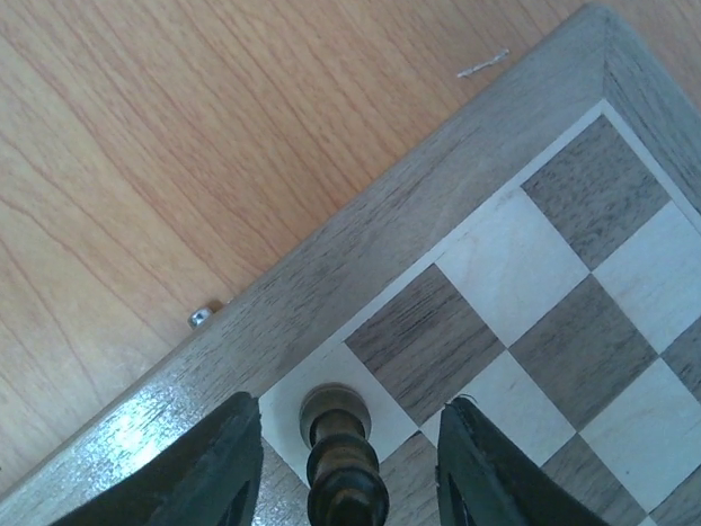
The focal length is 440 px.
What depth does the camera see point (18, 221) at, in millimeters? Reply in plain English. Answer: The range from the camera to point (18, 221) is 129 millimeters.
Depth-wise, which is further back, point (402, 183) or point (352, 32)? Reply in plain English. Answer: Given point (402, 183) and point (352, 32), the farther one from the lens is point (352, 32).
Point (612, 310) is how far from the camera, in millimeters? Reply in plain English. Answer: Looking through the camera, point (612, 310) is about 117 millimeters away.
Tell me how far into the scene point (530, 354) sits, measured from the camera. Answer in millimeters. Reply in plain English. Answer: The range from the camera to point (530, 354) is 115 millimeters.
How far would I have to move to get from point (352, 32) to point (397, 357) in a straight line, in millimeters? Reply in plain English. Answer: Straight-line distance, point (352, 32) to point (397, 357): 100 millimeters.
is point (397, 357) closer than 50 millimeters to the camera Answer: no
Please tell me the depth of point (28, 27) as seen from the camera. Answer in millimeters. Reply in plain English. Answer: Point (28, 27) lies at roughly 129 millimeters from the camera.
